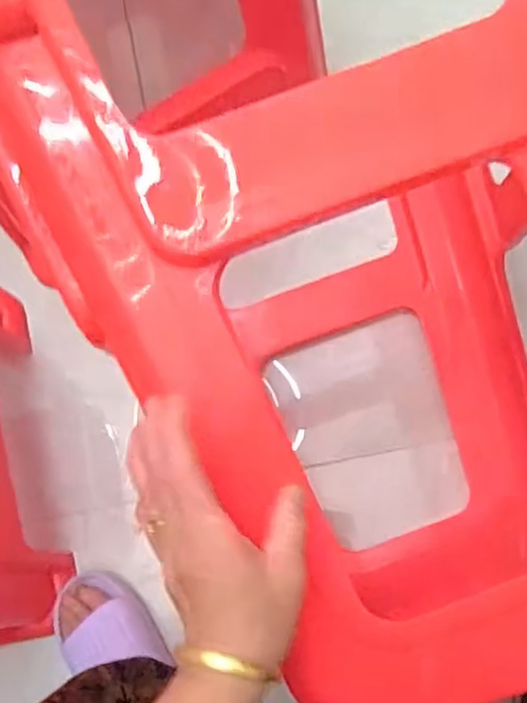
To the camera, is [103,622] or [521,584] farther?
[103,622]

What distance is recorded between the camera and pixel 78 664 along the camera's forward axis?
0.655 m

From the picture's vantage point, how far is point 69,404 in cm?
81.6

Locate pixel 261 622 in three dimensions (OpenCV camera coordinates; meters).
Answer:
(-0.001, 0.138, 0.299)

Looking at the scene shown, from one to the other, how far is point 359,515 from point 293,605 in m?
0.455

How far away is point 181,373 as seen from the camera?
1.342ft

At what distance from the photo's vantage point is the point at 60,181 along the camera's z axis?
417 millimetres

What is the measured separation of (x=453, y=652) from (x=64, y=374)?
1.987 ft

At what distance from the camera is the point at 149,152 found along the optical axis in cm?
38.9

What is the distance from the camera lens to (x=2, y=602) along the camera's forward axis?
66.0cm

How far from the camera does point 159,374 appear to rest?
16.16 inches

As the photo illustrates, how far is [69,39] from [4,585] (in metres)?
0.517

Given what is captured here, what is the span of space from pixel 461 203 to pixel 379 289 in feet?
0.417

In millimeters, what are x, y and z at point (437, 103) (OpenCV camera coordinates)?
(103, -134, 402)

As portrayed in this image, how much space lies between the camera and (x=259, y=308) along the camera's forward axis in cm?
77.4

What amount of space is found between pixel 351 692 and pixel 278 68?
565 mm

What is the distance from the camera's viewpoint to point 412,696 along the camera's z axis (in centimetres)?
37.6

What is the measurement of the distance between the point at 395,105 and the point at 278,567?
270 mm

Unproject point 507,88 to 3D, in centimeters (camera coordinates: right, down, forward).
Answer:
(14.3, -14.3, 39.9)
